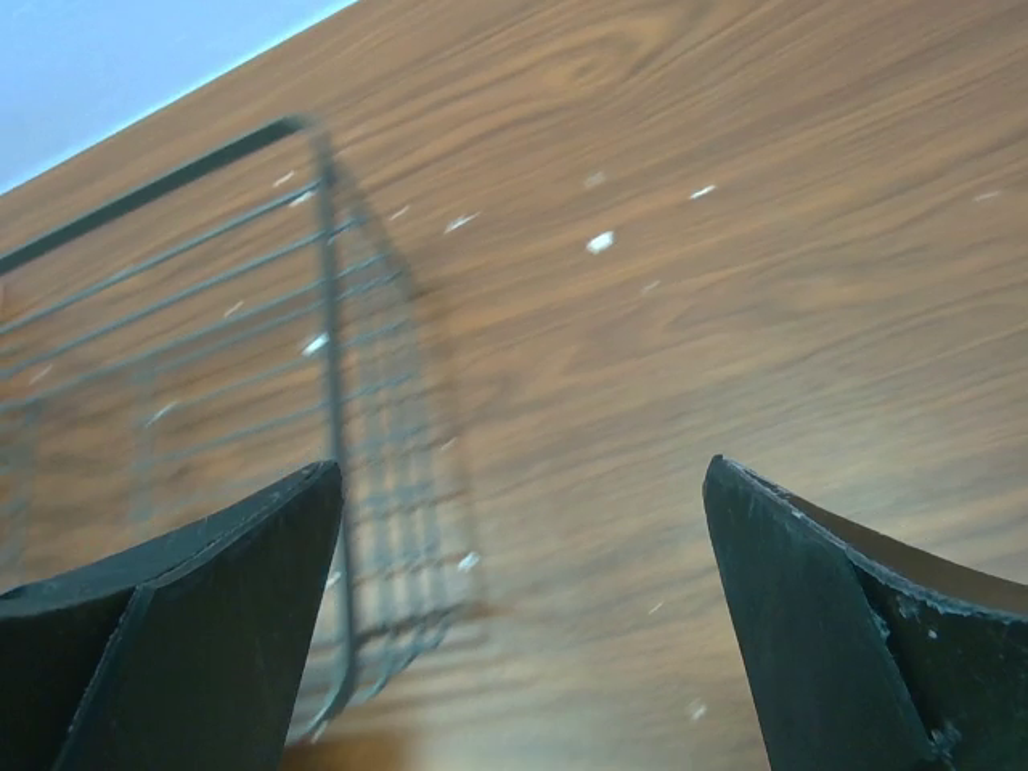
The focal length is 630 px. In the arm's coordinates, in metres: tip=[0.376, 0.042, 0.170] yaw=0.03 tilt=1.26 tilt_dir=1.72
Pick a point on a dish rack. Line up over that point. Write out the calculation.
Dish rack: pixel (219, 338)
Spot straight below the gripper: (648, 546)
Gap right in the picture: about -0.276 m
Gap up in the picture: about 0.148 m
Picture right, in the arm's axes = (cos(yaw), sin(yaw)) = (cos(0.03), sin(0.03)) = (1.000, 0.030)
Picture up, in the arm's axes = (-sin(yaw), cos(yaw)) = (-0.030, 1.000)
Move = gap right * picture right + gap up * picture up = -0.276 * (1.000, 0.030) + 0.148 * (-0.030, 1.000) = (-0.280, 0.140) m
New position = tip + move = (0.376, 0.042) + (-0.280, 0.140) = (0.096, 0.182) m
Distance to move = sqrt((-0.280)^2 + 0.140^2) = 0.313 m
Lined up before moving (within 0.02 m)? 0.313 >= 0.02, so no
